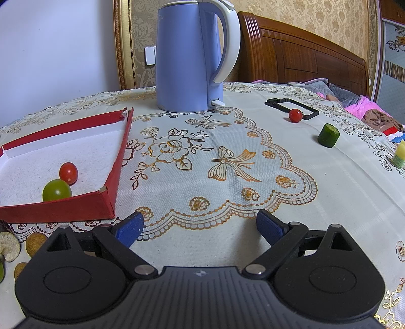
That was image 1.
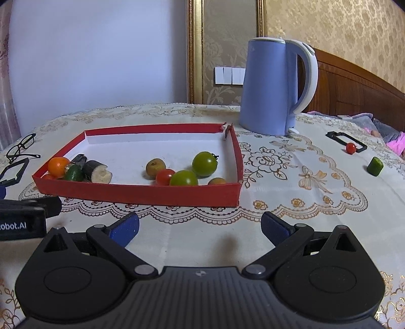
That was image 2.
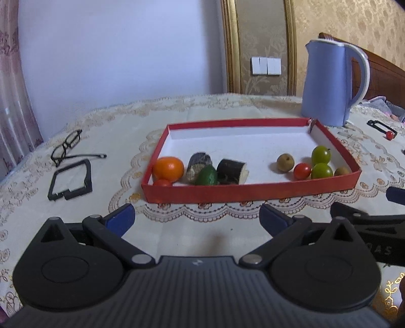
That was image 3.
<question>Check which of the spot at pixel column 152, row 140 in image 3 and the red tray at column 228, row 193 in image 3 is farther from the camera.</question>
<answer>spot at pixel column 152, row 140 in image 3</answer>
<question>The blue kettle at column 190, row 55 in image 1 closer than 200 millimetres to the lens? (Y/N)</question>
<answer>N</answer>
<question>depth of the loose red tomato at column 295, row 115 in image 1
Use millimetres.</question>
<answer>320</answer>
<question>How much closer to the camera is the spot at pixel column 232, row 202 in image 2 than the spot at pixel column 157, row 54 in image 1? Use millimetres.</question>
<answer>113</answer>
